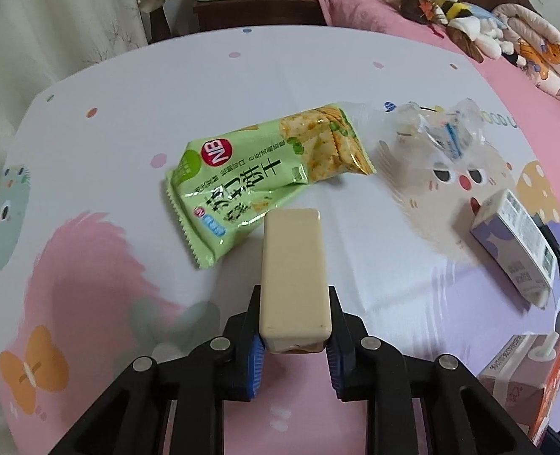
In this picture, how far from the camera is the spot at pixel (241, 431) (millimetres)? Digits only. 111
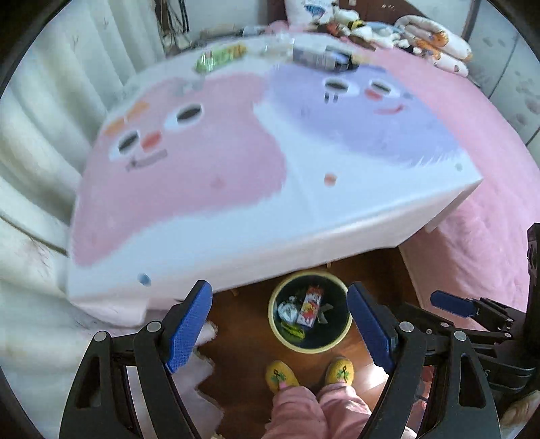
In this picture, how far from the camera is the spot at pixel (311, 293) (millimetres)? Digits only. 651
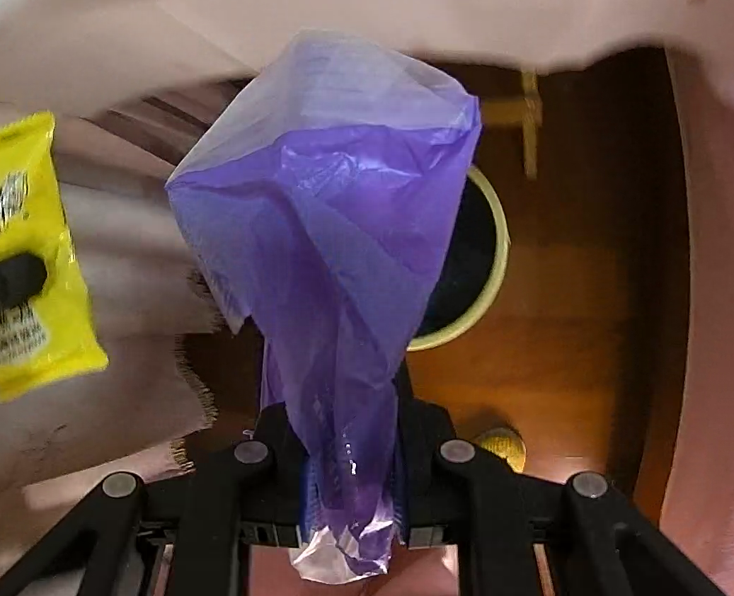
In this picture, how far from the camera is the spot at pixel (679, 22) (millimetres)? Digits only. 122
